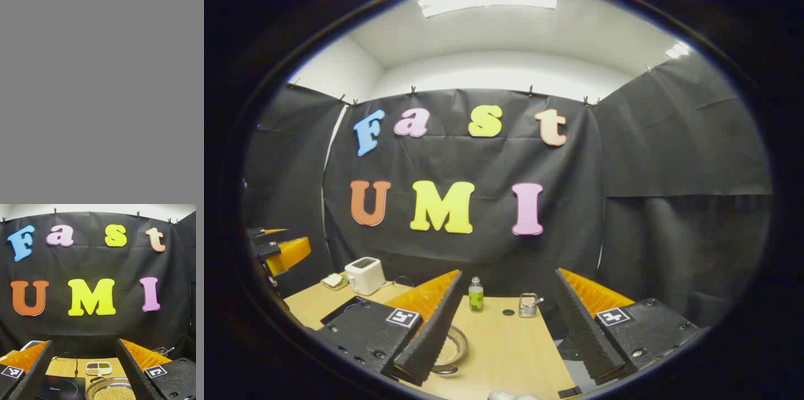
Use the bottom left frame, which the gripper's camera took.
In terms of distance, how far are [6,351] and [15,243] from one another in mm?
1003

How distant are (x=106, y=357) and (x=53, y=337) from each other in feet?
1.405

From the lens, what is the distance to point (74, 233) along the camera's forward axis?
2.654 feet

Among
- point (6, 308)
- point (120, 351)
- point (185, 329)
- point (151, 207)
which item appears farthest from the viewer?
point (151, 207)

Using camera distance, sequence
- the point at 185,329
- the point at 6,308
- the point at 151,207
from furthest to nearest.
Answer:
the point at 151,207 → the point at 185,329 → the point at 6,308

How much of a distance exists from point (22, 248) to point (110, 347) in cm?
108.8

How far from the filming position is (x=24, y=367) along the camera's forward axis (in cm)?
7.8

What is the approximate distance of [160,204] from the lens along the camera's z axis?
0.944 meters

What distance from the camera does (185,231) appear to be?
0.799 meters

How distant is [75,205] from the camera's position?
3.118 feet

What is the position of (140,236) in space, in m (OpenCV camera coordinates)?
(0.369, -0.605, 0.877)

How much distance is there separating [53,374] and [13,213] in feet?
6.088

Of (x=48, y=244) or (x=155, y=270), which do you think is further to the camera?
(x=155, y=270)

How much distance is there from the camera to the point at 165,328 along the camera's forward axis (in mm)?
888

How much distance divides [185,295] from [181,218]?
1140mm

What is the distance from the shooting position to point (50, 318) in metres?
0.823

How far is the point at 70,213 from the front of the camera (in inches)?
31.22

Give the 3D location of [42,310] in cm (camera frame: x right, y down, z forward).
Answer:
(-38.6, 7.2, 81.1)

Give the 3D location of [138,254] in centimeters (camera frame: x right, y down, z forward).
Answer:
(32.9, -41.1, 87.8)

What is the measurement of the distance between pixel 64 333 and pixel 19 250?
0.795 metres

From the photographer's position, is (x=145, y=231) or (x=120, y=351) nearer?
(x=120, y=351)

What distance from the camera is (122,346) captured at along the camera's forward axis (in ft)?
0.447

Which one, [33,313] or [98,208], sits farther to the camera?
[98,208]
